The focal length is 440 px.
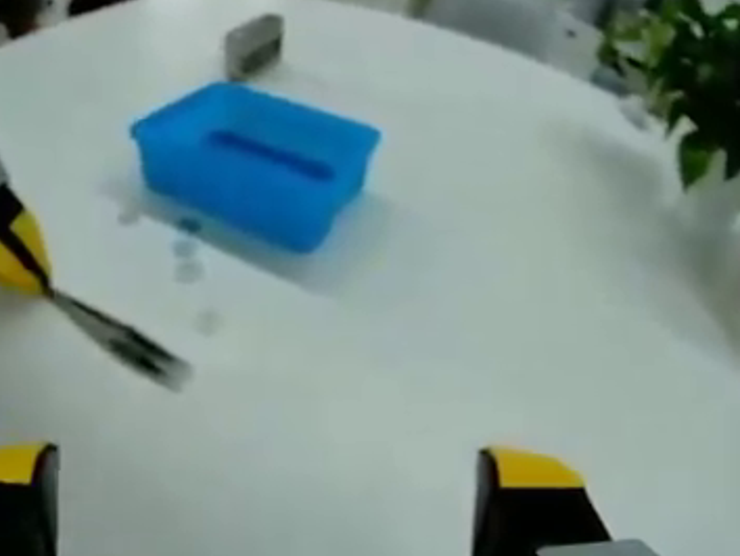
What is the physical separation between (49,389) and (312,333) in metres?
0.16

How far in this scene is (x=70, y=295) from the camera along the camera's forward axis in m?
0.23

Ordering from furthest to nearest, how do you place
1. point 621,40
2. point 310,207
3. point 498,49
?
point 498,49
point 621,40
point 310,207

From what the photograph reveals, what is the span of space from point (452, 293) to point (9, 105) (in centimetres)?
53.5

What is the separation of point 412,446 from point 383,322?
0.275 ft

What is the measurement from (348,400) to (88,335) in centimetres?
15.5

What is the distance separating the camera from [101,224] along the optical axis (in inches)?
11.06

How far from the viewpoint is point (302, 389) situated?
0.24 m

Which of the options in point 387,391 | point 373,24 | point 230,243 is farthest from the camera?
point 373,24

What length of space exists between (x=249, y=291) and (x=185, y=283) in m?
0.04

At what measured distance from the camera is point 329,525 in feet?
0.62

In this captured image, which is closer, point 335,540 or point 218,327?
point 335,540

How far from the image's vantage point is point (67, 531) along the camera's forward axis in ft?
0.48

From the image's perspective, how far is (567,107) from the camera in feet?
2.30

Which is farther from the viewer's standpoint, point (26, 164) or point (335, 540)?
point (26, 164)

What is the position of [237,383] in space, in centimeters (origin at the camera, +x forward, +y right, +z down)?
(22.8, -7.0, 5.9)

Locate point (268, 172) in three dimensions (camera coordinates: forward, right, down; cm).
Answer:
(36.2, -8.5, -9.0)

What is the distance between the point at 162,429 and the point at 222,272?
4.58 inches

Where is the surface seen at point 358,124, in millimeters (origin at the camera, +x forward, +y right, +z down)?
(348, -6, -125)

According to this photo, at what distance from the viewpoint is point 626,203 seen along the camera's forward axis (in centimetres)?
49.5

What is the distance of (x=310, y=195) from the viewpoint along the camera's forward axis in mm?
273

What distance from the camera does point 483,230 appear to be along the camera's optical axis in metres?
0.38
